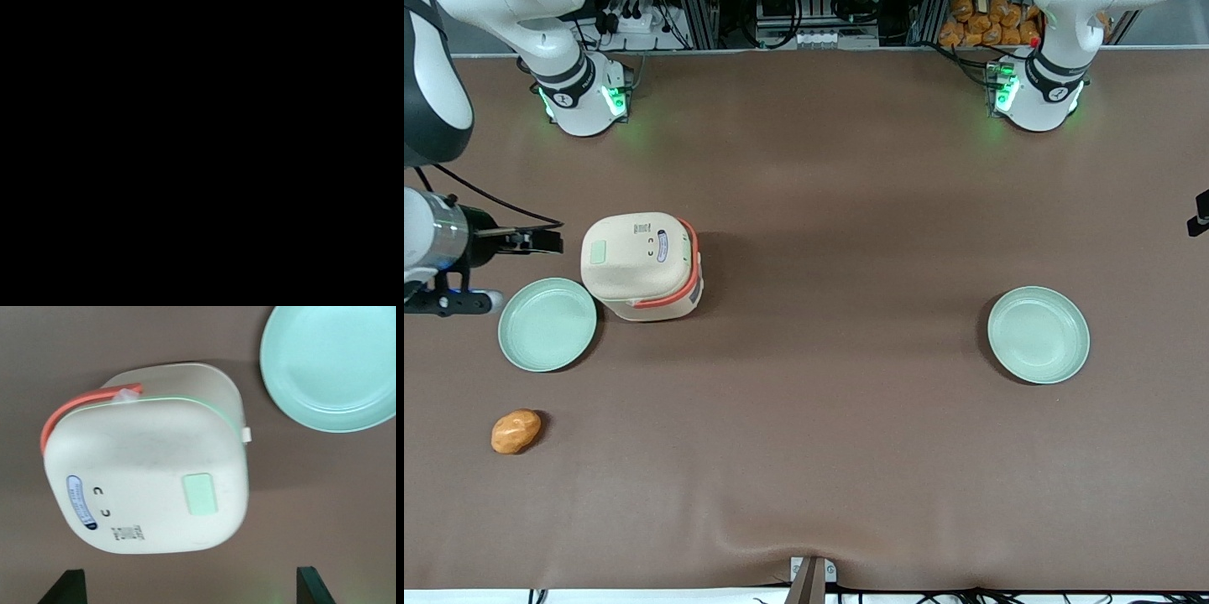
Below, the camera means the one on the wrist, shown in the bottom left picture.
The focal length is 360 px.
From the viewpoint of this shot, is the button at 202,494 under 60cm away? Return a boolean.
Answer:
True
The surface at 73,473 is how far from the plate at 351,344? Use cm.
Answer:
Close to 33.5cm.
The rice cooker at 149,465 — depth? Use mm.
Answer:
Approximately 313mm.
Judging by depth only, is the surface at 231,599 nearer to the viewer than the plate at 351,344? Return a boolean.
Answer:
False
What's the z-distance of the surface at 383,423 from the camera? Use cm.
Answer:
Roughly 45.0cm.
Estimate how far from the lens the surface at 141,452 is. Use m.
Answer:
That's 0.309m.
